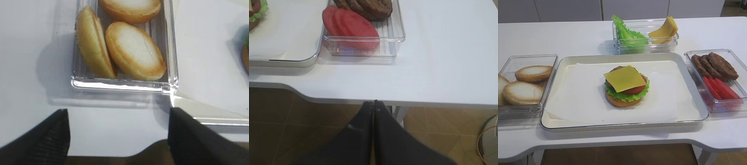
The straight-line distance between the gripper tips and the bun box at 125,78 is 5.7 in.
